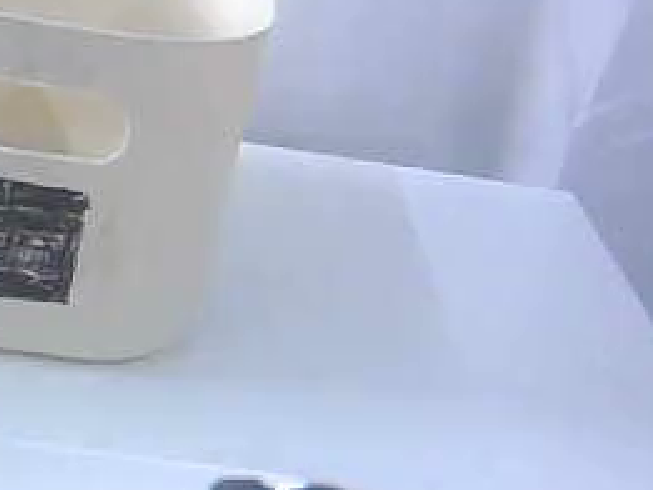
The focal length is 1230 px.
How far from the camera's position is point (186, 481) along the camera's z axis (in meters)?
0.464

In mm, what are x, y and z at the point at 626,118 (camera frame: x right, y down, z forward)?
(199, -84, 827)

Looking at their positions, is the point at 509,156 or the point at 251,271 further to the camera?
the point at 509,156

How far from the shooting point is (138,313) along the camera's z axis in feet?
1.673

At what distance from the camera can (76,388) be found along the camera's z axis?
0.509 m

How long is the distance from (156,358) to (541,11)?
395mm

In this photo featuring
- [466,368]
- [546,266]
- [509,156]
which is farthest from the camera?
[509,156]

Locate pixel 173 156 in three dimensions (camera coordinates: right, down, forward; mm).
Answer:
(-58, -34, 468)

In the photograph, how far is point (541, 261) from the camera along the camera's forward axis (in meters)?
0.717

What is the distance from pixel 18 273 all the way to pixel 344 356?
16.4 cm

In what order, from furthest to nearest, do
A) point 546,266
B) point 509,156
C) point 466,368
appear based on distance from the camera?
point 509,156
point 546,266
point 466,368

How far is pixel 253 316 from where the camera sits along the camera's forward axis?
0.592 meters

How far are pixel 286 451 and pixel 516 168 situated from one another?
15.85 inches

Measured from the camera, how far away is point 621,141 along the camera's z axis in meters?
0.835

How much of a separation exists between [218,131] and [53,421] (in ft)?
0.434

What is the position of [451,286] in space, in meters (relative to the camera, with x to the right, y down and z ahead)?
(0.067, 0.022, 0.665)

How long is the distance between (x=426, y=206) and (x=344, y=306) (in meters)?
0.155

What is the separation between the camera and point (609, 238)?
86.4 centimetres

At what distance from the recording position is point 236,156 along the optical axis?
50.4 cm

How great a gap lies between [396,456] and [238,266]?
16.3cm

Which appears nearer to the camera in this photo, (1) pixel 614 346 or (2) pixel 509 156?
(1) pixel 614 346

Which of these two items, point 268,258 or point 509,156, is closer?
point 268,258

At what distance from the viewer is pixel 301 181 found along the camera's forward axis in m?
0.753
